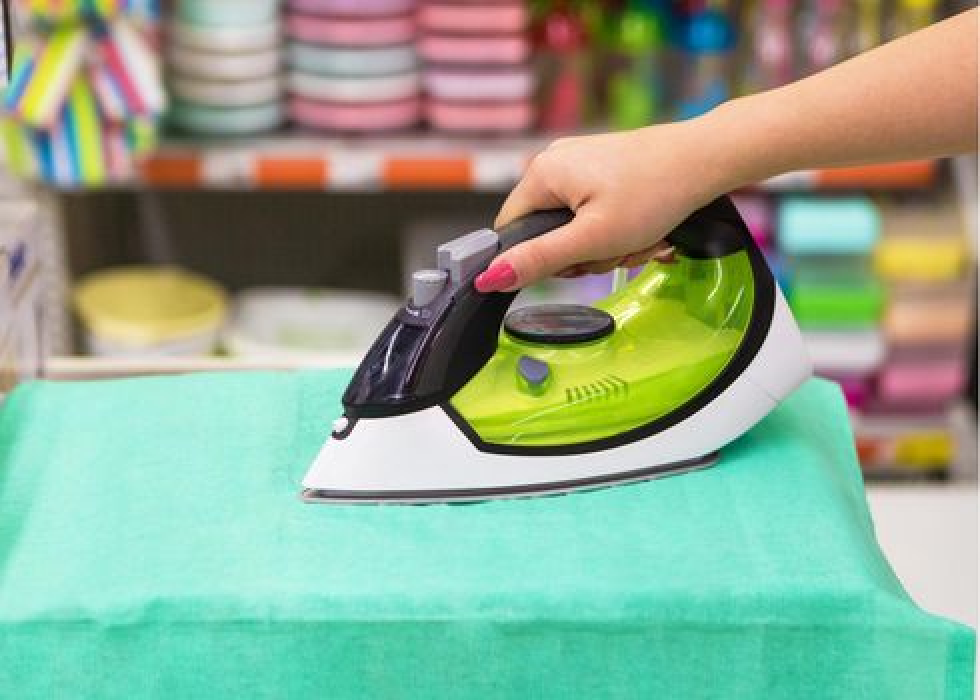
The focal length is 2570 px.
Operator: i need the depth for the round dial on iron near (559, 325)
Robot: 1.55 m
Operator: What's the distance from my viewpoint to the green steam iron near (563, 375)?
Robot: 1.52 m
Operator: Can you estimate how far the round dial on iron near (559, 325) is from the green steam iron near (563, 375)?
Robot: 0.04 m
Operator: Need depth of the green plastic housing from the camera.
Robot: 1.54 m
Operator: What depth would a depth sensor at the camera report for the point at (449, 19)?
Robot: 2.27 m
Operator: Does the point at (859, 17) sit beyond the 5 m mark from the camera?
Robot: no
